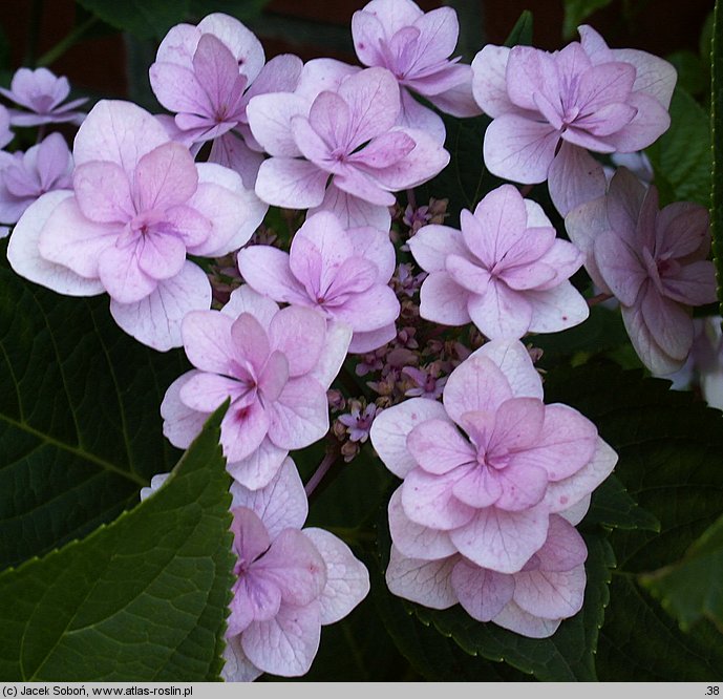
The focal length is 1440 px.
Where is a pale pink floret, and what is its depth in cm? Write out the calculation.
Location: (134, 225)
Endpoints: (8, 252), (256, 197)
Apparent size = sqrt((256 - 8)**2 + (252 - 197)**2) = 254 px
True size ~ 5.0 cm
Distance from the camera = focal length * true size / apparent size = 1440 * 5.0 / 254 = 28.3 cm
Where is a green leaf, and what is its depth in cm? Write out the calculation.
Location: (540, 651)
Endpoints: (461, 647), (603, 611)
Apparent size = sqrt((603 - 461)**2 + (647 - 611)**2) = 146 px
True size ~ 2.9 cm
Distance from the camera = focal length * true size / apparent size = 1440 * 2.9 / 146 = 28.6 cm
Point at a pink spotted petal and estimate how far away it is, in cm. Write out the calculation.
Location: (481, 590)
Endpoints: (452, 570), (504, 606)
Apparent size = sqrt((504 - 452)**2 + (606 - 570)**2) = 63 px
True size ~ 1.2 cm
Distance from the camera = focal length * true size / apparent size = 1440 * 1.2 / 63 = 27.4 cm
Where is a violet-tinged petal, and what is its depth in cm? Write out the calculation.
Location: (38, 261)
Endpoints: (28, 207), (67, 295)
Apparent size = sqrt((67 - 28)**2 + (295 - 207)**2) = 96 px
True size ~ 1.9 cm
Distance from the camera = focal length * true size / apparent size = 1440 * 1.9 / 96 = 28.5 cm
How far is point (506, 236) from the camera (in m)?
0.29
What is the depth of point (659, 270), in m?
0.31
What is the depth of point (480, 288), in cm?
28.2
